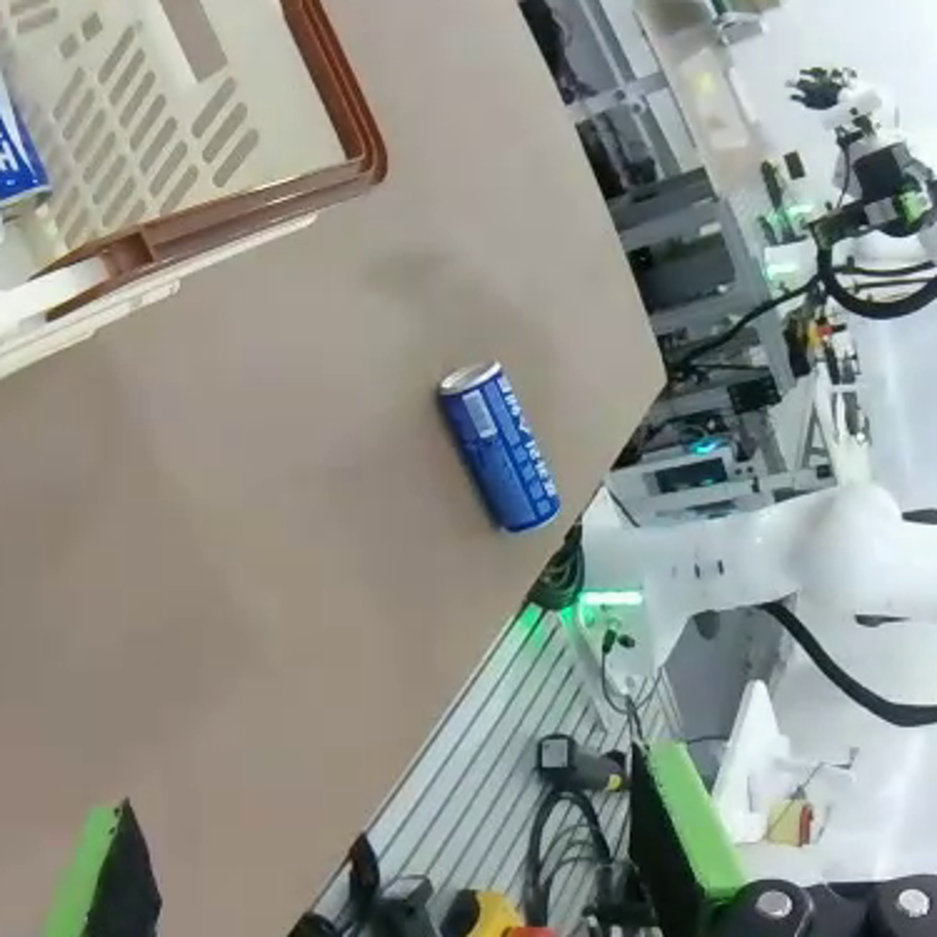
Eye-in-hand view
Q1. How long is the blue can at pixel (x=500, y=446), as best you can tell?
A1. ~13.6 centimeters

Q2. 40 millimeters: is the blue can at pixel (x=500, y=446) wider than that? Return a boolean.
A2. True

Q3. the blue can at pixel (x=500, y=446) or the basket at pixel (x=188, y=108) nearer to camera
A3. The basket

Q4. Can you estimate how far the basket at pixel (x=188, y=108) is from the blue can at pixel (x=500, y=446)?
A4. ~40.9 centimeters

